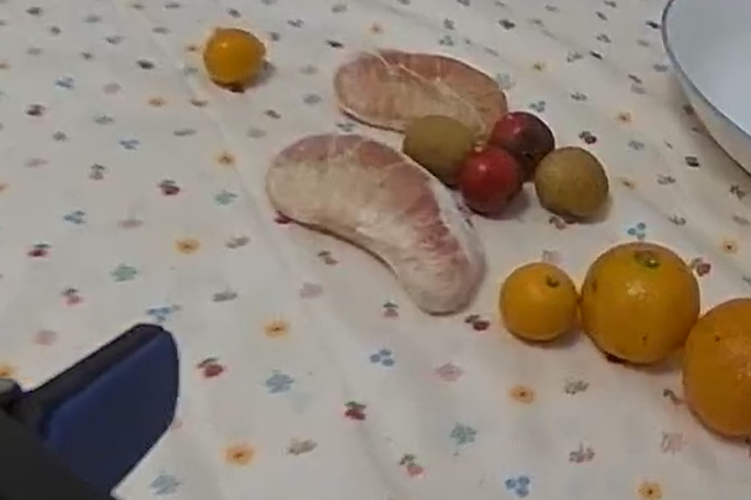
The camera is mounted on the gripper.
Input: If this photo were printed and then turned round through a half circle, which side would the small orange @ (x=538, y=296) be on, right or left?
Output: Left
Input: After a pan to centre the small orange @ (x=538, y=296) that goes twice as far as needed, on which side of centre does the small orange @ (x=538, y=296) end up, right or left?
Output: Left
